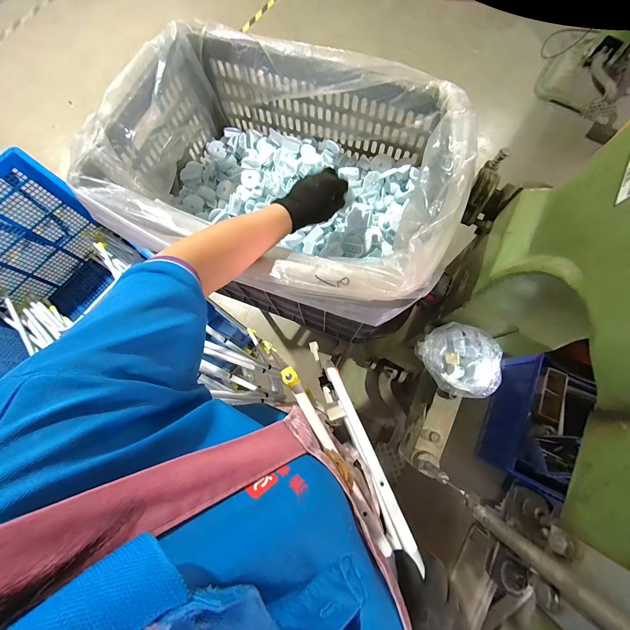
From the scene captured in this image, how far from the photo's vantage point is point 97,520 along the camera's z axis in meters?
0.133

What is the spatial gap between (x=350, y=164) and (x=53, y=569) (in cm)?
73.7

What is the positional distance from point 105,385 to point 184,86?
71.3 cm

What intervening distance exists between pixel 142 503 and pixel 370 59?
0.712 metres

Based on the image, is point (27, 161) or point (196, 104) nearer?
point (196, 104)

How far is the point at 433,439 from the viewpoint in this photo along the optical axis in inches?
18.71

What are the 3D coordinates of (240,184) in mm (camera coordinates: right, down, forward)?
(-187, -327, 681)

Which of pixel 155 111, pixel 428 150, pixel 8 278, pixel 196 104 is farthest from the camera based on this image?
pixel 8 278

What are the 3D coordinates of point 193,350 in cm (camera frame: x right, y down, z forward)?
(-12.8, 3.8, 28.6)

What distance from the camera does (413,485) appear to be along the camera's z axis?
1.153 metres

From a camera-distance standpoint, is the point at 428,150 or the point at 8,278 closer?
the point at 428,150

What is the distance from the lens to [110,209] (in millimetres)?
442

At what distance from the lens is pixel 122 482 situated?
147 mm

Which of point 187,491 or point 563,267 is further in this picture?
point 563,267

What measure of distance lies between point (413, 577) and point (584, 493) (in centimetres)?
24.2

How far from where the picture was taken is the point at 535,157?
1827 mm

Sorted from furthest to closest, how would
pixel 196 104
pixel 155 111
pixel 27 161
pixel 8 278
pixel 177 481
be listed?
pixel 8 278 → pixel 27 161 → pixel 196 104 → pixel 155 111 → pixel 177 481

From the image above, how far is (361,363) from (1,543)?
128.2 cm

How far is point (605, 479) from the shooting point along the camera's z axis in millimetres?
158

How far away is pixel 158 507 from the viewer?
0.152m

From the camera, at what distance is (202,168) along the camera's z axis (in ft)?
2.433

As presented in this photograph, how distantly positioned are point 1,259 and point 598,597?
6.404 feet

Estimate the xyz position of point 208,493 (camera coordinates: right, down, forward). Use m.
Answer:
(-0.067, 0.113, 0.173)
